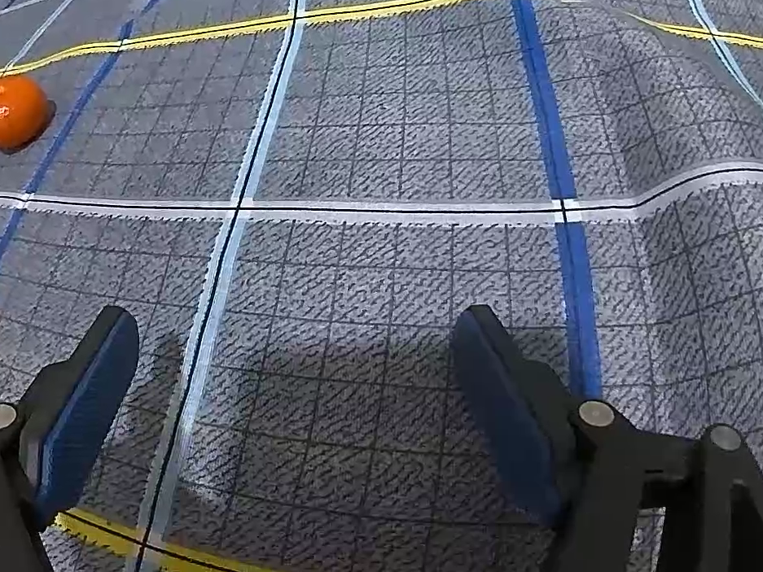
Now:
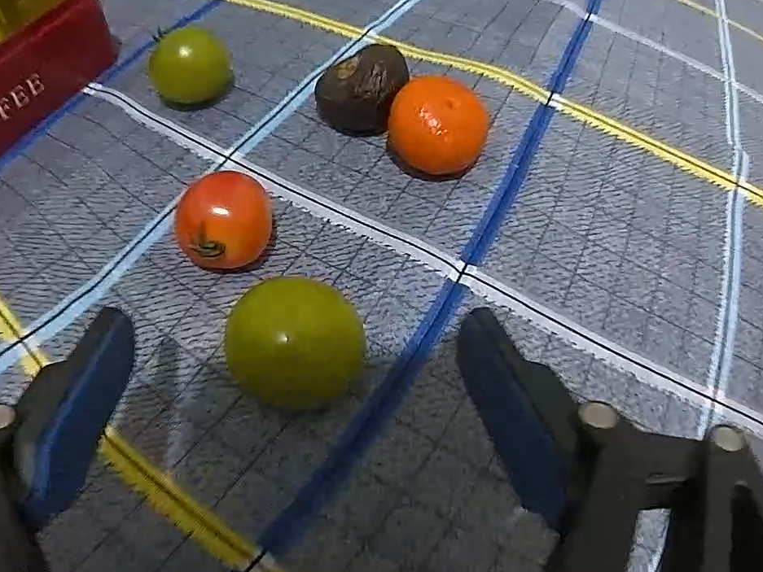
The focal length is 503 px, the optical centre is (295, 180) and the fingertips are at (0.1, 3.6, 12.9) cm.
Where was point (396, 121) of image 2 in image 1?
out of view
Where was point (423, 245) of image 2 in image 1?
[5, 194]
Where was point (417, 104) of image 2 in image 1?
out of view
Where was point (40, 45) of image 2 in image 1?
out of view
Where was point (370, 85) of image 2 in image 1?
out of view
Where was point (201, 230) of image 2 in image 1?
out of view
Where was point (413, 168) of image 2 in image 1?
[6, 148]
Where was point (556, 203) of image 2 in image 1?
[99, 120]
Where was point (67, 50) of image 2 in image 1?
out of view
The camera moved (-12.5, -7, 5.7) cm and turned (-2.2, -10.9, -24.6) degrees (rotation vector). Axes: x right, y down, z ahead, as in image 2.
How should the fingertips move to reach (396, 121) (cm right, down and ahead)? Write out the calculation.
Match in image 1: out of view, so can't triangulate
Estimated depth: about 17.8 cm
Right of the camera = (x - centre x) * depth / focal length = (396 - 295) * 17.8 / 503 = 3.6 cm
Down from the camera = (y - centre y) * depth / focal length = (121 - 180) * 17.8 / 503 = -2.1 cm
Offset = (right, down, depth) - fingertips = (3.6, -2.1, 17.8) - (0.1, 3.6, 12.9) = (3.5, -5.7, 4.9) cm
Would closing now pinch that exact spot? no
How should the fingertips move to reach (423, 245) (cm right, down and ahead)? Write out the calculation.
Match in image 1: (5, 194)
Lens distortion: too large to triangulate
Estimated depth: about 16.5 cm
Right of the camera = (x - centre x) * depth / focal length = (423 - 295) * 16.5 / 503 = 4.2 cm
Down from the camera = (y - centre y) * depth / focal length = (245 - 180) * 16.5 / 503 = 2.1 cm
Offset = (right, down, depth) - fingertips = (4.2, 2.1, 16.5) - (0.1, 3.6, 12.9) = (4.1, -1.5, 3.6) cm
Would closing now pinch that exact spot? no
